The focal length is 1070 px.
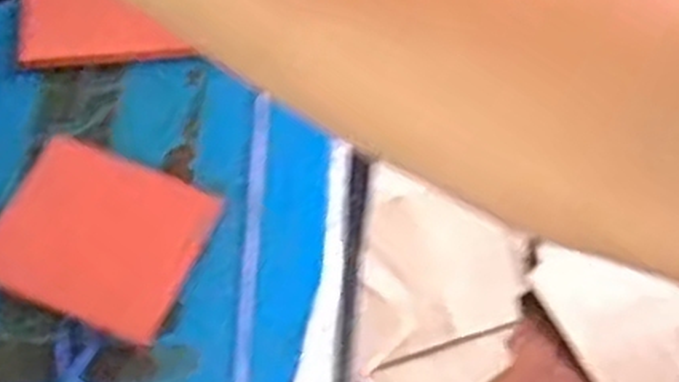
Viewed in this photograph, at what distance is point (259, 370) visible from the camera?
1.591ft

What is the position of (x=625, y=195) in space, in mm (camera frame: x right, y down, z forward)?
(82, 1, 303)

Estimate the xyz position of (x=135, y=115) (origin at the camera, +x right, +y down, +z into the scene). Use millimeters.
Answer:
(-104, -38, 547)

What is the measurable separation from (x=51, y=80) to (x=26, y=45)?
0.02 metres

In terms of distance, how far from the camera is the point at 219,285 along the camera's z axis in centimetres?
50.7

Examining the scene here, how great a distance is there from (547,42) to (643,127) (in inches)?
1.43

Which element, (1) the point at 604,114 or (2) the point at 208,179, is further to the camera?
(2) the point at 208,179

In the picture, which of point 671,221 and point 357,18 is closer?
point 671,221

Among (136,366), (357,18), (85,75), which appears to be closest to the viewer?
(357,18)

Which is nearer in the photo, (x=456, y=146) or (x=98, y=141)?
(x=456, y=146)

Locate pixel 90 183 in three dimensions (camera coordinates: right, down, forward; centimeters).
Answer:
(-12.1, -0.4, 52.7)

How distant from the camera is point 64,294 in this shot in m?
0.50

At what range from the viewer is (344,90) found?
342 mm

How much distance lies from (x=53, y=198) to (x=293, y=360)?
14.2 cm

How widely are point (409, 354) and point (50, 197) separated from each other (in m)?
0.97

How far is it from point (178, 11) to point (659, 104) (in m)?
0.16

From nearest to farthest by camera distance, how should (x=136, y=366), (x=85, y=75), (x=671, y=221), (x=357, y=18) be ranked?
(x=671, y=221), (x=357, y=18), (x=136, y=366), (x=85, y=75)

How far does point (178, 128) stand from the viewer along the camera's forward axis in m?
0.54

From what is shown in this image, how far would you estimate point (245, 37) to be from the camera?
35.6 cm

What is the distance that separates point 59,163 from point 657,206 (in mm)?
323

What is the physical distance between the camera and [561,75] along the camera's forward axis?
11.94 inches

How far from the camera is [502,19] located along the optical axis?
12.12 inches

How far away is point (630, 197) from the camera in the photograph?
30.3 cm
